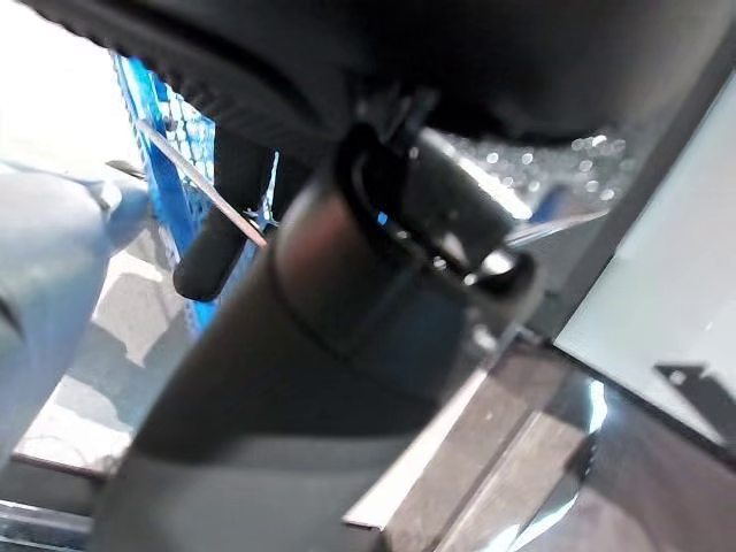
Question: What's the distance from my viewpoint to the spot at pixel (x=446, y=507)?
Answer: around 26.0in

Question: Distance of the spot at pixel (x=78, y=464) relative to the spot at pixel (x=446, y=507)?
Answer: around 24.6in

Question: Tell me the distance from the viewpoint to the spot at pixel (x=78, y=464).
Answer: around 20.5in

